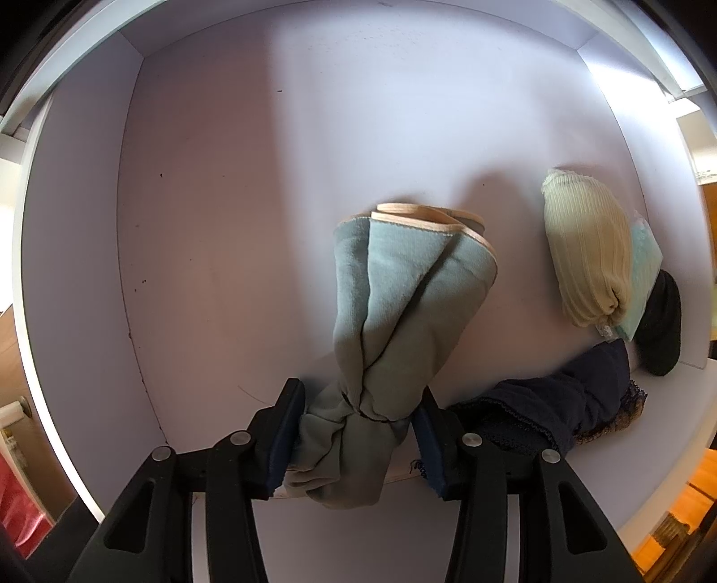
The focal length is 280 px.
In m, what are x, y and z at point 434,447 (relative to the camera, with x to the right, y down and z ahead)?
(0.025, 0.044, 0.076)

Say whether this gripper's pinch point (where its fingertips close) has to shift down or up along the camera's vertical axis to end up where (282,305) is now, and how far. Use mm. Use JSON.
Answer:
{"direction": "up", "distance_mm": 36}

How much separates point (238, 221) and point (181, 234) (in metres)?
0.037

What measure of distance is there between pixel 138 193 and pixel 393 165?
0.157 meters

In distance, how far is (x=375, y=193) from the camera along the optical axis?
13.4 cm

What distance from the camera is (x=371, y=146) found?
13.0cm

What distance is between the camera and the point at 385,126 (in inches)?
5.04

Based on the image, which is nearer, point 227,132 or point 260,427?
point 260,427

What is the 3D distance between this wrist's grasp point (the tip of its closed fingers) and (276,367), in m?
0.045

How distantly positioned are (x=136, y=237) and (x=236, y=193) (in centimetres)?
7.5

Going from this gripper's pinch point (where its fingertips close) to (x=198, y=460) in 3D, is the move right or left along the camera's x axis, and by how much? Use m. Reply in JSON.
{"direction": "left", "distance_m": 0.048}

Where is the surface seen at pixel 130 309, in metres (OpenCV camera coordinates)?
(-0.144, 0.001, 0.132)

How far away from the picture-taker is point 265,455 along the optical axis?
0.232 ft

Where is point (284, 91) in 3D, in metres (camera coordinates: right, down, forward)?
(-0.041, -0.126, 0.119)

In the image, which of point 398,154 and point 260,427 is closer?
point 260,427

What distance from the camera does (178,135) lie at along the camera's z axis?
0.388 feet

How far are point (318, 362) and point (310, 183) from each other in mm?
95

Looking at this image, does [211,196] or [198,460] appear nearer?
[198,460]

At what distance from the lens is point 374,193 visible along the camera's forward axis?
134 mm

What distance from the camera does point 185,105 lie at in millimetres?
115

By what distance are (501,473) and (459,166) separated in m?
0.149

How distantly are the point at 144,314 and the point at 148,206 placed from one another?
67 mm

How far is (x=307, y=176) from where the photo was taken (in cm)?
13.0

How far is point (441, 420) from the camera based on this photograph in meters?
0.087

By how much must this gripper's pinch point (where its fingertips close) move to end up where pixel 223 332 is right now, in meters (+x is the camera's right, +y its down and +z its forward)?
(-0.072, -0.021, 0.009)
